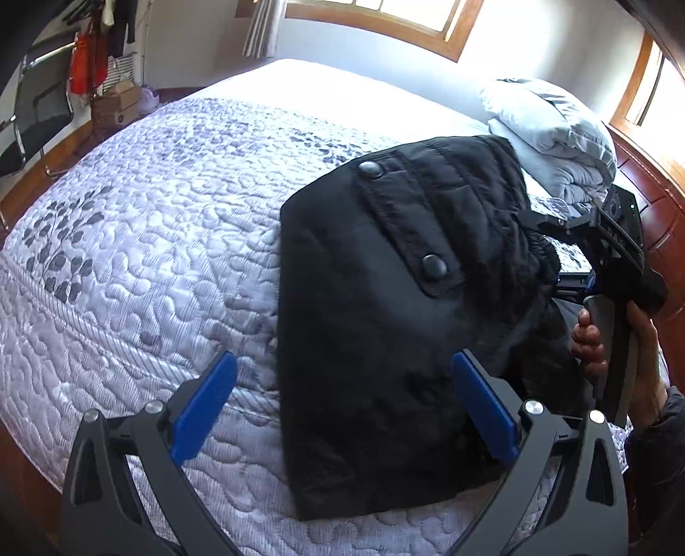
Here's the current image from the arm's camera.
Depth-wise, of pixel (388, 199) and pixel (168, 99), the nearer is pixel (388, 199).
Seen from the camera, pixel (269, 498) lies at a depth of 123 millimeters.
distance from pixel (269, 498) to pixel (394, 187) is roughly 238 millimeters
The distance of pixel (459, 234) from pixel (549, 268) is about 108 millimeters.
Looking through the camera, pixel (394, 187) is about 185 millimeters away.
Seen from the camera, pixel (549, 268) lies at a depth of 190 millimeters.
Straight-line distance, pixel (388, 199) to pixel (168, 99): 2835 millimeters.
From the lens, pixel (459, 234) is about 180 millimeters away.
